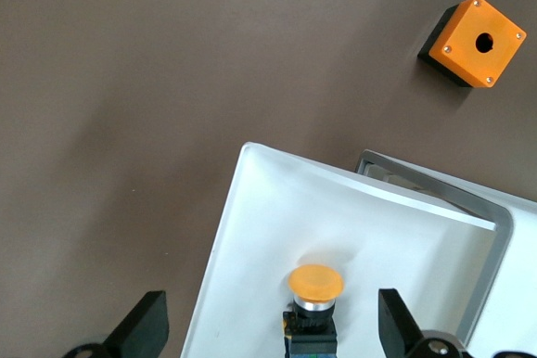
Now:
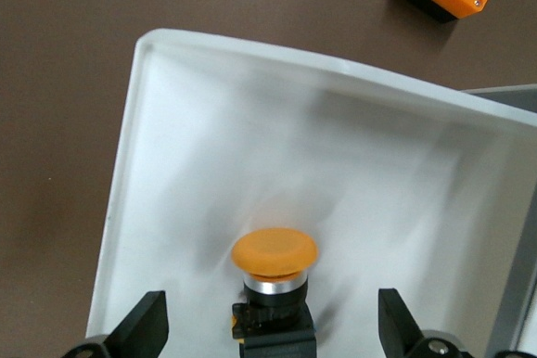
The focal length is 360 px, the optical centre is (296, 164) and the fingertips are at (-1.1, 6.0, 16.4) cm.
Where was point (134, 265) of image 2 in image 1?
[223, 281]
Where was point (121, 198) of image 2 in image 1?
[221, 239]
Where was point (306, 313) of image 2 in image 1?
[332, 323]
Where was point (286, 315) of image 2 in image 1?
[319, 324]
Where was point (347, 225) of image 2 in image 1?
[363, 267]
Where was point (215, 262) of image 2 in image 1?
[275, 282]
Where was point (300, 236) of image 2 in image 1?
[333, 274]
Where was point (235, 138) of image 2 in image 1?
[296, 206]
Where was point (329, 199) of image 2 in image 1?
[354, 249]
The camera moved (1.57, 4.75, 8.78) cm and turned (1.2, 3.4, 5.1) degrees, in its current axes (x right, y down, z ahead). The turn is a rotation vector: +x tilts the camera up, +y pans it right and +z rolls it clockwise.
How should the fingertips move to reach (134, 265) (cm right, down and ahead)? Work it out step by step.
Same point in image 1: (223, 281)
Lens distortion: small
Without the rotation = (223, 281) rotated by (-1.2, -3.4, -5.1) degrees = (211, 298)
Disparity in x = 211 − 134 = 77 px
Pixels from centre = 211 − 296 = -85 px
Depth = (focal length × move right − pixels from centre × move ahead) / disparity = (360 × 1.57 − (-85) × 8.78) / 77 = (565.2 − (-746.3)) / 77 = 1311.5 / 77 = 17.0 cm
Right of the camera = (x − centre x) × depth / focal length = (134 − 296) × 17.0 / 360 = -7.7 cm
Down from the camera = (y − centre y) × depth / focal length = (265 − 164) × 17.0 / 360 = 4.8 cm
From the fingertips = (right, down, depth) − fingertips = (-7.7, 4.8, 17.0) − (-1.1, 6.0, 16.4) = (-6.6, -1.2, 0.6) cm
Between the fingers? no
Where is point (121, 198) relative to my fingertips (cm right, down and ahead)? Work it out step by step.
Same point in image 1: (221, 239)
Lens distortion: small
Without the rotation = (221, 239) rotated by (-1.2, -3.4, -5.1) degrees = (205, 255)
Disparity in x = 205 − 121 = 84 px
Pixels from centre = 205 − 296 = -91 px
Depth = (focal length × move right − pixels from centre × move ahead) / disparity = (360 × 1.57 − (-91) × 8.78) / 84 = (565.2 − (-798.98)) / 84 = 1364.18 / 84 = 16.2 cm
Right of the camera = (x − centre x) × depth / focal length = (121 − 296) × 16.2 / 360 = -7.9 cm
Down from the camera = (y − centre y) × depth / focal length = (198 − 164) × 16.2 / 360 = 1.5 cm
From the fingertips = (right, down, depth) − fingertips = (-7.9, 1.5, 16.2) − (-1.1, 6.0, 16.4) = (-6.8, -4.5, -0.2) cm
Between the fingers? no
